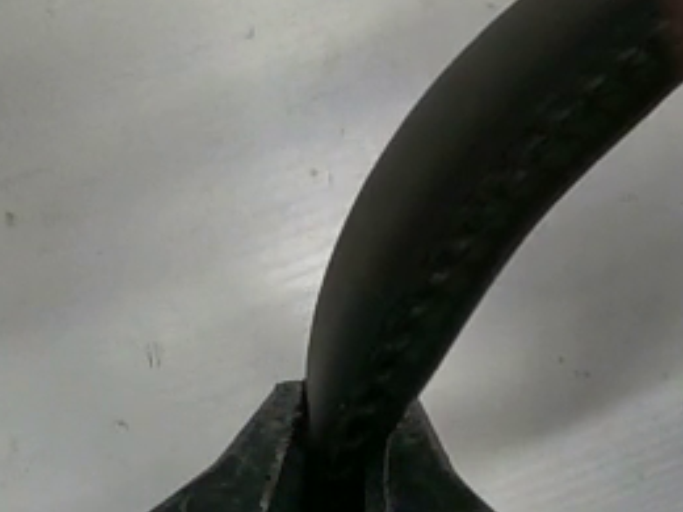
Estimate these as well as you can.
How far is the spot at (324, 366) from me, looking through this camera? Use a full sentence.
In camera coordinates, the spot at (324, 366) has a depth of 11.2 cm.
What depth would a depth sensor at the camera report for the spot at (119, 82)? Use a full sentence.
The z-distance from the camera to the spot at (119, 82) is 23.2 cm.
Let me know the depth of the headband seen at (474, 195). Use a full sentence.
The headband seen at (474, 195) appears at a camera distance of 10.0 cm.
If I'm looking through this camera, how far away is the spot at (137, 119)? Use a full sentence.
From the lens, the spot at (137, 119) is about 23.4 cm away.
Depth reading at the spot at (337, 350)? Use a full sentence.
Along the camera's viewing axis, the spot at (337, 350) is 11.0 cm out.
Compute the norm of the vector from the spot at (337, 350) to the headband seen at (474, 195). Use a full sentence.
The distance separating the spot at (337, 350) and the headband seen at (474, 195) is roughly 2.3 cm.
